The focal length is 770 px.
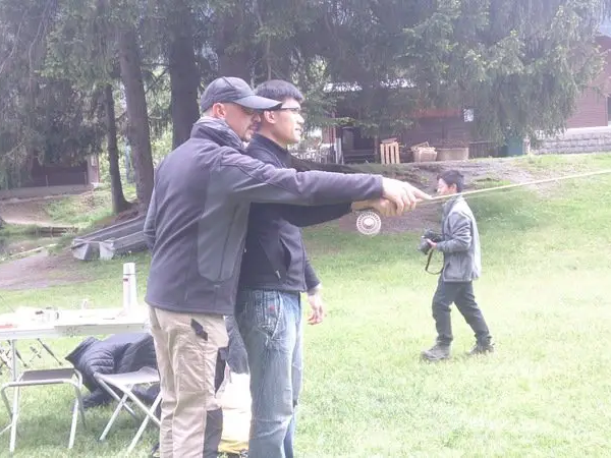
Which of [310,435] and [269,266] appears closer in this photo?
[269,266]

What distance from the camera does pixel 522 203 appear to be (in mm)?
17641

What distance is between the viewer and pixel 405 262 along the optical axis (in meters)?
13.1

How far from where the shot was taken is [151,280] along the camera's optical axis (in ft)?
9.88

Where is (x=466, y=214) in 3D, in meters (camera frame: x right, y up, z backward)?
(1.36, 0.12, -6.49)

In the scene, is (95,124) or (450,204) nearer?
(450,204)

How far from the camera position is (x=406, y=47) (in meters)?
14.1

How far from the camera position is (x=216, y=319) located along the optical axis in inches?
115

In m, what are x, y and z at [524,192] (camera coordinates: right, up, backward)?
(5.22, 0.86, -18.35)

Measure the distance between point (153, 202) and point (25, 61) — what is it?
46.2 feet

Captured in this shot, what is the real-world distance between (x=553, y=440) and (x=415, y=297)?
5.56 metres

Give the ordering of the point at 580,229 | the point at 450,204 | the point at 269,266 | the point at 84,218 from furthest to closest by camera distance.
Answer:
the point at 84,218
the point at 580,229
the point at 450,204
the point at 269,266

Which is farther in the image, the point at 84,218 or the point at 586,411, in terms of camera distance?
the point at 84,218

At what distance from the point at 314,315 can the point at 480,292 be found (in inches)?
257

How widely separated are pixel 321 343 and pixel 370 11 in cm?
929

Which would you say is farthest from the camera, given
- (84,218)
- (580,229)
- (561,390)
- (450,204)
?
(84,218)

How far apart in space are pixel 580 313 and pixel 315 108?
24.5 feet

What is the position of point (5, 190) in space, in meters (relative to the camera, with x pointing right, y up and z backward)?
(-14.49, 1.84, -37.05)

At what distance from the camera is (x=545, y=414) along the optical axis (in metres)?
4.86

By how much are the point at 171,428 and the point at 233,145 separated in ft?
3.94

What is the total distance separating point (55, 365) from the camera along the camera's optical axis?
7.14 metres

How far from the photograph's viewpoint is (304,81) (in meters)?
16.7

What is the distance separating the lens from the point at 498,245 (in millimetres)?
14112
